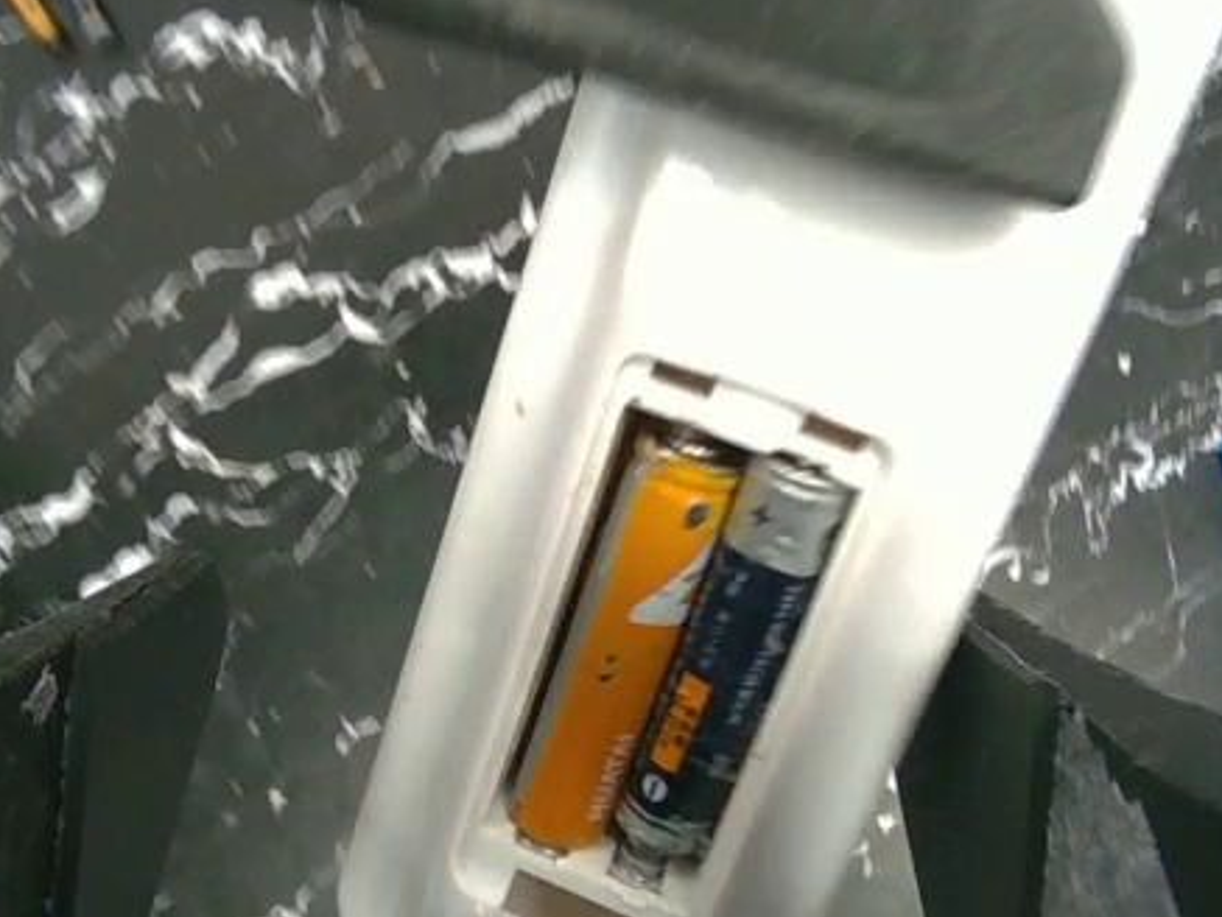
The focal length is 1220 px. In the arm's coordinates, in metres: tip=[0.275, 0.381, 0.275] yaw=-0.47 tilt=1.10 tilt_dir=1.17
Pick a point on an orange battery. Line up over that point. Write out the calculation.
Orange battery: at (678, 479)
Spot straight below the gripper: (539, 580)
Offset right in the image ~ 0.020 m
Offset up in the image ~ 0.003 m
Image right, in the arm's axes = (cos(yaw), sin(yaw)) = (cos(-0.47), sin(-0.47)) = (0.892, -0.453)
Image up, in the arm's axes = (-sin(yaw), cos(yaw)) = (0.453, 0.892)
Move = offset right * image right + offset up * image up = 0.020 * (0.892, -0.453) + 0.003 * (0.453, 0.892) = (0.019, -0.006) m
Target = tip + move = (0.275, 0.381) + (0.019, -0.006) = (0.294, 0.375) m
Distance to move = sqrt(0.019**2 + (-0.006)**2) = 0.01992 m
Lined up before the move (within 0.02 m)? 0.01992 < 0.02, so yes
